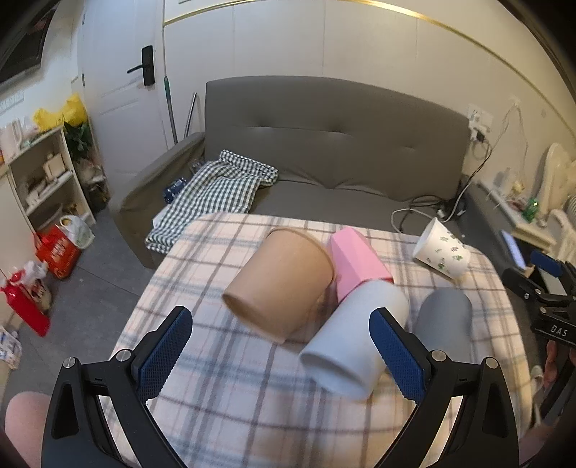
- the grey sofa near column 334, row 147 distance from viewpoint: 30.7 in.
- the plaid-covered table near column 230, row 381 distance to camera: 7.1 in.
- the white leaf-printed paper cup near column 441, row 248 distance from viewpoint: 9.8 in.
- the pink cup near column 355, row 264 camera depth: 8.6 in.
